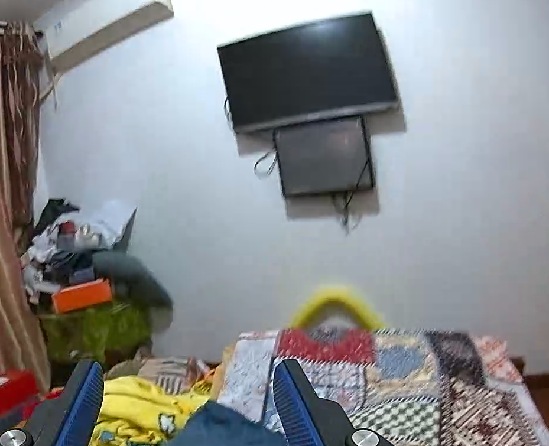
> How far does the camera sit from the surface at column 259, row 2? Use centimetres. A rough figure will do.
157 cm
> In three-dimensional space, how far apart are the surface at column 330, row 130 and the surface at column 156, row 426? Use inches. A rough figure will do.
50 in
